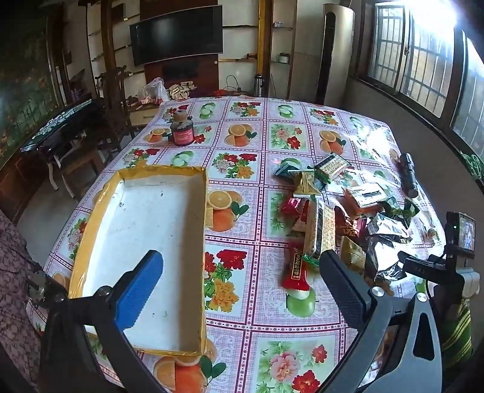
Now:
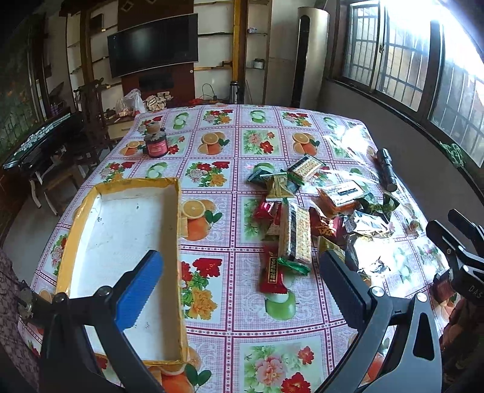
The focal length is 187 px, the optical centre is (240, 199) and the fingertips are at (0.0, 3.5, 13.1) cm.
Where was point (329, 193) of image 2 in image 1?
[354, 193]
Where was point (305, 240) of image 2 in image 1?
[330, 239]
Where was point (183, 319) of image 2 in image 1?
[204, 310]
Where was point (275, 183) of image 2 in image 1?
[303, 180]
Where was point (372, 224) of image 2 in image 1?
[393, 228]
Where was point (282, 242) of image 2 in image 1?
[308, 239]
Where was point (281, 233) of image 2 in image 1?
[307, 230]
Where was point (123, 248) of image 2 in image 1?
[144, 234]
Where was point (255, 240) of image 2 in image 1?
[280, 235]
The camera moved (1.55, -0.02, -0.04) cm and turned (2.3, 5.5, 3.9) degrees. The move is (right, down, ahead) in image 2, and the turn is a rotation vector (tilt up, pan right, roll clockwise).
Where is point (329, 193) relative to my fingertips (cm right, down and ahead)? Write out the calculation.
In image 1: (354, 193)
Lens distortion: too large to triangulate
Depth ≈ 32.3 cm
Right of the camera ≈ 16.8 cm
Down from the camera ≈ -1.2 cm
From the fingertips = (right, down, depth) − fingertips = (16.8, -1.2, 32.3) − (0.0, 3.5, 13.1) = (16.8, -4.7, 19.2) cm
Between the fingers? no
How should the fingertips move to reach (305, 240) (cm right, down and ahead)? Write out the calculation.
In image 1: (330, 239)
Lens distortion: too large to triangulate
Depth ≈ 24.1 cm
Right of the camera ≈ 8.9 cm
Down from the camera ≈ 5.6 cm
From the fingertips = (right, down, depth) − fingertips = (8.9, 5.6, 24.1) − (0.0, 3.5, 13.1) = (8.9, 2.1, 11.0) cm
Between the fingers? no
